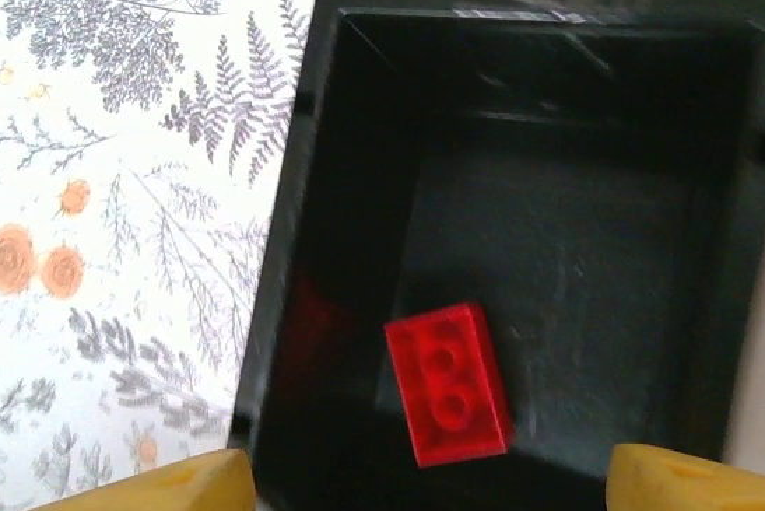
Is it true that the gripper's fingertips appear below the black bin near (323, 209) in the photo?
Yes.

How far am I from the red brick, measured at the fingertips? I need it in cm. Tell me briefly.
roughly 9.3 centimeters

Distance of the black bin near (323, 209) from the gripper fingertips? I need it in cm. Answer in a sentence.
The gap is 8.5 centimeters.

